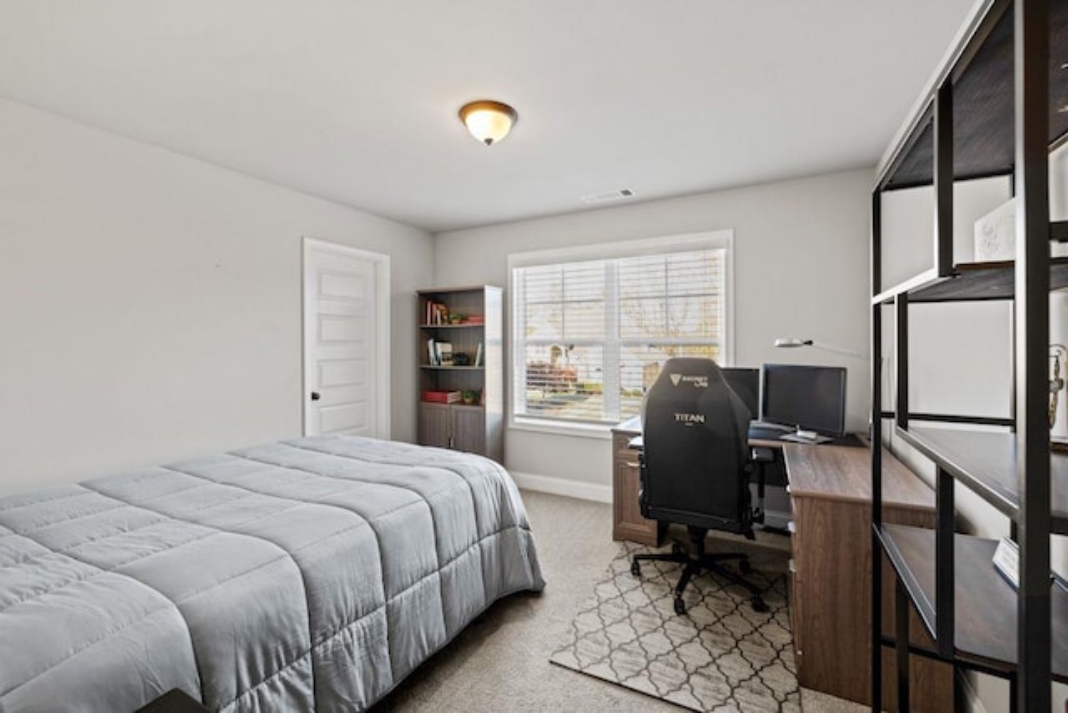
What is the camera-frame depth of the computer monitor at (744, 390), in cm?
343.6
